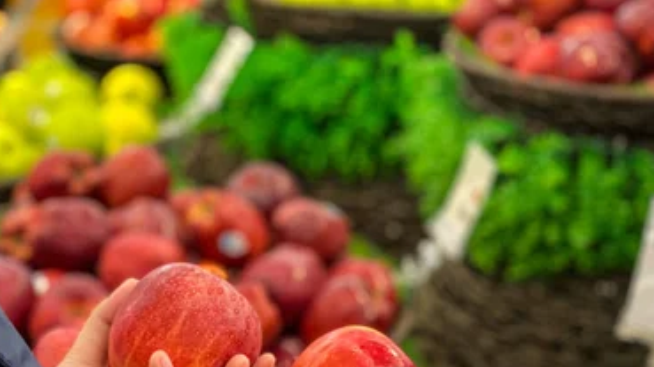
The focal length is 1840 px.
Q: I want to know how far the red apple in hand @ [183, 334] is from the camera. I need it in meters. Roughly is fine. Reply in plain English.
A: 1.0 meters from the camera.
Q: Tell me how far into the scene the surface at [38, 298] sits, measured from the camera. I need it in meters. Roughly is fine. Reply in plain English.
A: Around 1.4 meters.
Q: For this photo, is the surface at [399, 187] or the surface at [603, 351] closer to the camera? Reply in plain English.
A: The closer one is the surface at [603, 351].
Q: Any idea how far the red apple in hand @ [183, 334] is from the surface at [399, 187]? I need it in meters. Roughly is fine. Reply in plain English.
A: Looks like 1.0 meters.
Q: Guess how far the surface at [186, 75] is from the lens. I need it in meters. Roughly is fine. Reply in plain English.
A: About 2.1 meters from the camera.
Q: How far is the surface at [38, 298] from the surface at [603, 351]? I need it in meters. Roughly is fine. Reply in plain English.
A: I'd say 0.5 meters.
